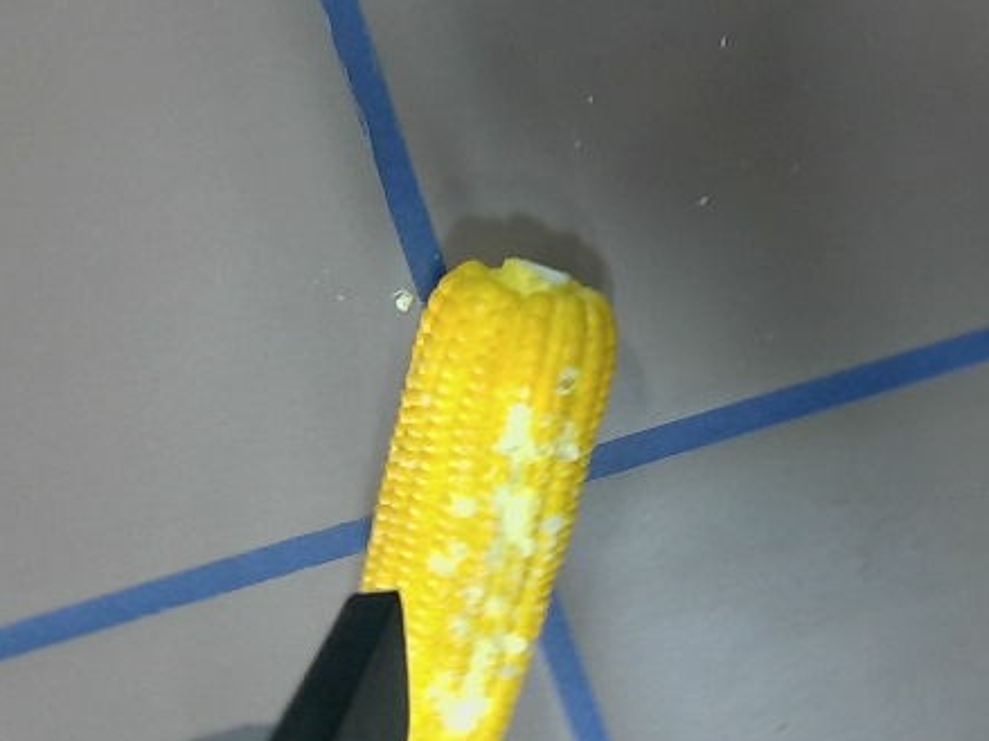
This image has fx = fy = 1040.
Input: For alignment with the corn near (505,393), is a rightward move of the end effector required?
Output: No
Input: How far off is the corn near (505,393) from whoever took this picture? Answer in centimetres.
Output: 25.3 cm, roughly.
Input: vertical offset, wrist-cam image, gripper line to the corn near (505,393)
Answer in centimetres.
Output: 0.8 cm up relative to the gripper axis.
